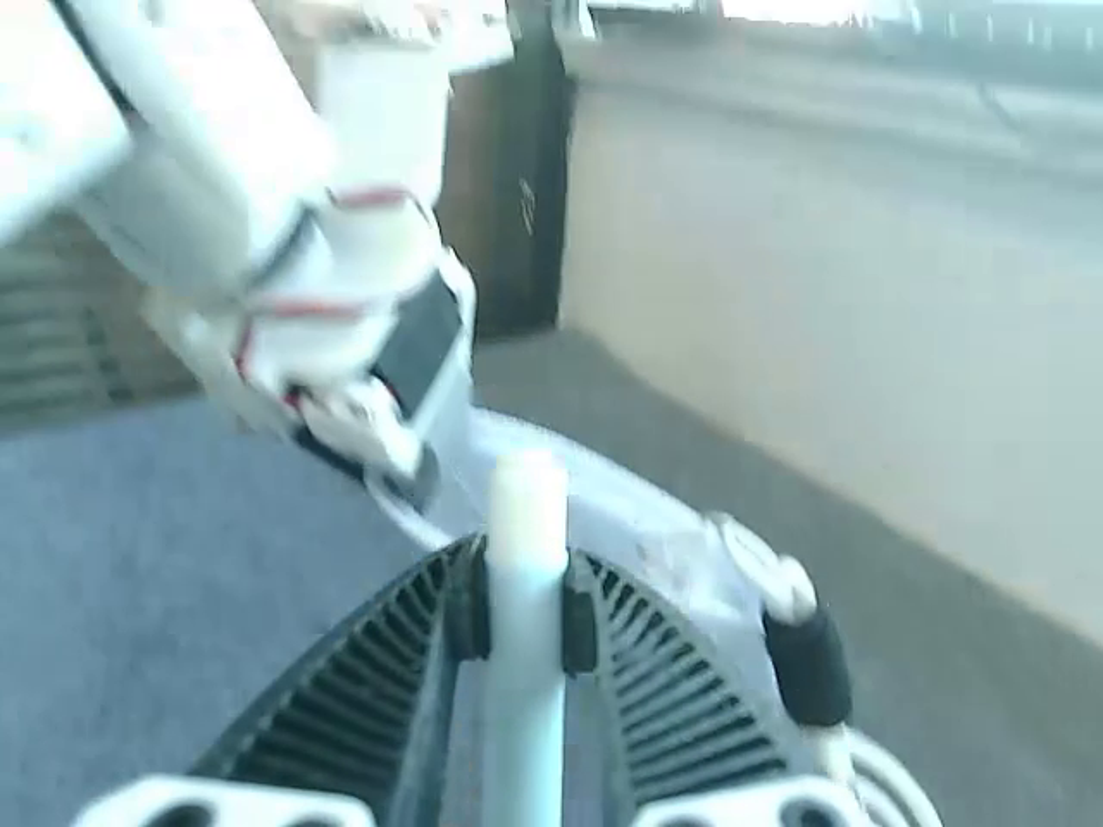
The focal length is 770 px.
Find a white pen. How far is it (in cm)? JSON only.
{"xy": [528, 491], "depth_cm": 12.2}
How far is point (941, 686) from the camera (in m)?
0.410
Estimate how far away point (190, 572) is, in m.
0.426
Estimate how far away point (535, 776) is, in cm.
12.9
